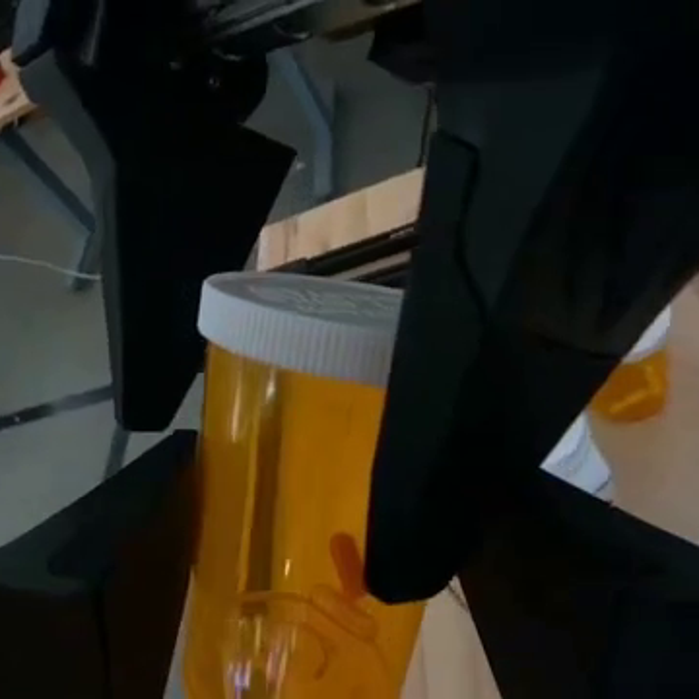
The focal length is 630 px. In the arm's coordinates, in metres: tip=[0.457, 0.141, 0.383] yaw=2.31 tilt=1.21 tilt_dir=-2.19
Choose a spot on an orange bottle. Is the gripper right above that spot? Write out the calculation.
Orange bottle: pixel (296, 507)
Where the gripper would land: (328, 464)
Offset right in the image: about 0.003 m
Offset up in the image: about -0.019 m
Image right, in the arm's axes = (cos(yaw), sin(yaw)) = (cos(2.31), sin(2.31)) = (-0.674, 0.739)
Image up, in the arm's axes = (-sin(yaw), cos(yaw)) = (-0.739, -0.674)
Move = offset right * image right + offset up * image up = 0.003 * (-0.674, 0.739) + (-0.019) * (-0.739, -0.674) = (0.012, 0.015) m
New position = tip + move = (0.457, 0.141) + (0.012, 0.015) = (0.469, 0.156) m
Length of the move = sqrt(0.012^2 + 0.015^2) = 0.019 m
Lined up (within 0.02 m)? 0.019 < 0.02, so yes
